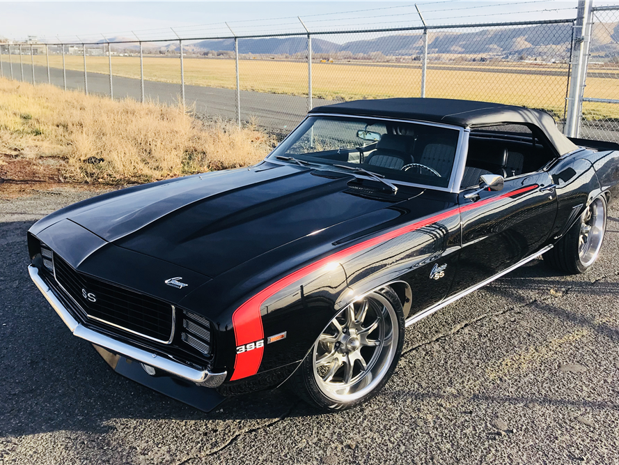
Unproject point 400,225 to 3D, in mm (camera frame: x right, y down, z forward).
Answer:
(496, -38, 2983)

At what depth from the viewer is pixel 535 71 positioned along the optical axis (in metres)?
10.8

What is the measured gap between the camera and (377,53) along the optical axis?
10.9 metres

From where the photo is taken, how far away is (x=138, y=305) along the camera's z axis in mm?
2514

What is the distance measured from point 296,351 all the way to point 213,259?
59cm

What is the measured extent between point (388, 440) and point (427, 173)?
1751 mm

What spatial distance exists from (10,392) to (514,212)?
3.28 metres

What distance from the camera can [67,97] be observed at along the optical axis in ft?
55.4

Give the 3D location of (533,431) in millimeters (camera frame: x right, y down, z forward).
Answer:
(1102, 976, 2681)

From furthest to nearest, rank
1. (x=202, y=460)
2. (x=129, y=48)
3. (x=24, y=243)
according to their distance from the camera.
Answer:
(x=129, y=48), (x=24, y=243), (x=202, y=460)

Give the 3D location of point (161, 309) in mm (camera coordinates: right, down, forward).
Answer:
(-667, 346, 2445)

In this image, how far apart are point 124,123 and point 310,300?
1028 cm

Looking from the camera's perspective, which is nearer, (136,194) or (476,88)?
(136,194)

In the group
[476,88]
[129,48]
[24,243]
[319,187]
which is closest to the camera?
[319,187]

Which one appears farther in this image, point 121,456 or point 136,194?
point 136,194

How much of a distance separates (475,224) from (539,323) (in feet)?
3.37

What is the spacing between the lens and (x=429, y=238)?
3.08 meters

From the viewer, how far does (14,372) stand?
10.3ft

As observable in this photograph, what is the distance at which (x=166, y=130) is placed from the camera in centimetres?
1049

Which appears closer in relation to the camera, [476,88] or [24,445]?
[24,445]

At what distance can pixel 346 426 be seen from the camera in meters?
2.71

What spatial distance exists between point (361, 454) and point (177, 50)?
1418 cm

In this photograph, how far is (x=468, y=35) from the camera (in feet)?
28.9
